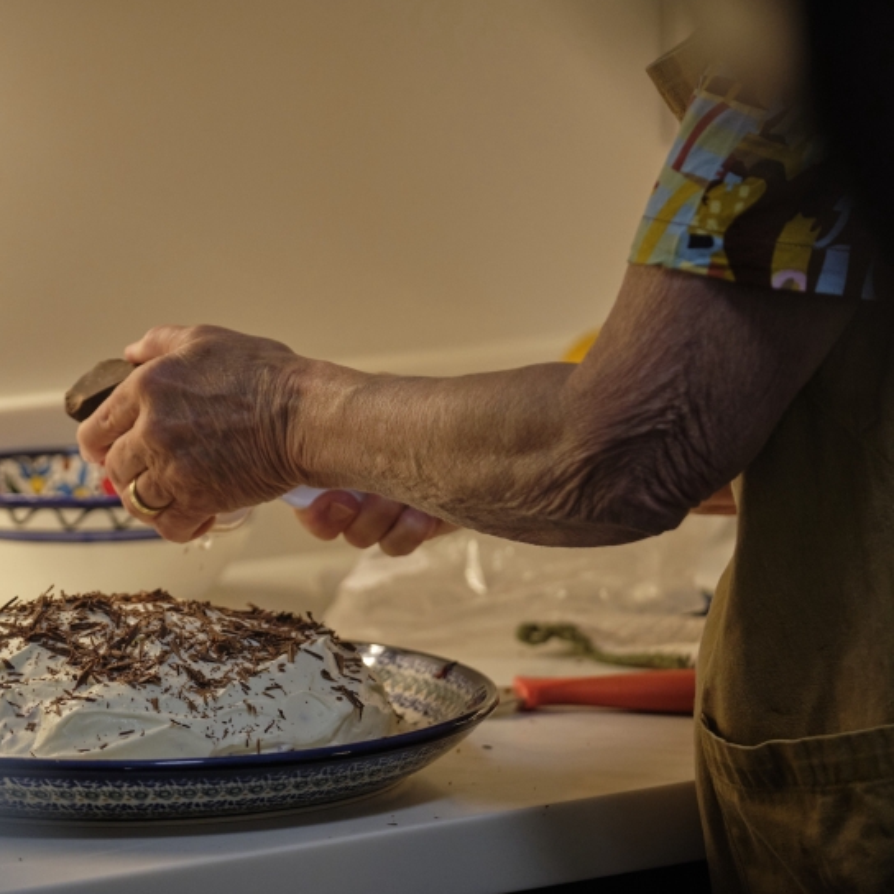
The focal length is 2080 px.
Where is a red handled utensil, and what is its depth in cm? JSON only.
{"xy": [607, 692], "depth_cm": 113.2}
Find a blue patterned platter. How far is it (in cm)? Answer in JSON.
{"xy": [161, 783], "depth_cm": 90.0}
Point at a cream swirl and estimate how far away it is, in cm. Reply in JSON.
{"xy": [129, 686], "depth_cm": 94.9}
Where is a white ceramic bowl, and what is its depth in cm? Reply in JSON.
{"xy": [55, 529], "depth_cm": 128.0}
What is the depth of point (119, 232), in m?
1.504
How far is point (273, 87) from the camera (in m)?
1.549
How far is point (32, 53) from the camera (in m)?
1.449
